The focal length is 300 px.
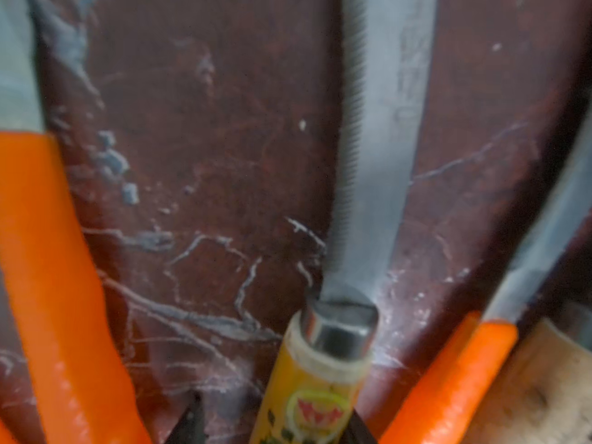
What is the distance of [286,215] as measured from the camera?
0.237 ft

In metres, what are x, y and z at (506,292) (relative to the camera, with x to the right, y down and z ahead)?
(0.052, 0.017, 0.081)

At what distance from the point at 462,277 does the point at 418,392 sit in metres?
0.035

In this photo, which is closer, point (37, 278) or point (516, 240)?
point (37, 278)

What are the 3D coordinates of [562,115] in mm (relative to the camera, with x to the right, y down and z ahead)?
(57, -21, 73)

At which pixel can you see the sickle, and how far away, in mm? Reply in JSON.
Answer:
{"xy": [308, 411], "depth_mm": 69}

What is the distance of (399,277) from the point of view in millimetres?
83

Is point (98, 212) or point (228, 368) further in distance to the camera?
point (228, 368)

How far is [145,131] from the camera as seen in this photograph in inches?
2.42

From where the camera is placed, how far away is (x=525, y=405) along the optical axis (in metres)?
0.087

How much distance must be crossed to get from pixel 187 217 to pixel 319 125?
0.115ft

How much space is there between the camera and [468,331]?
84 mm

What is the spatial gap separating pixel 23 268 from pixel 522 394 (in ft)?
0.415

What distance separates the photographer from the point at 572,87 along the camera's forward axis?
72 mm

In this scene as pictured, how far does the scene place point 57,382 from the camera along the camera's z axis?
0.065 metres

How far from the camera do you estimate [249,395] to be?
9.1cm

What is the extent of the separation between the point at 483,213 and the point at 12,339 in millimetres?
126
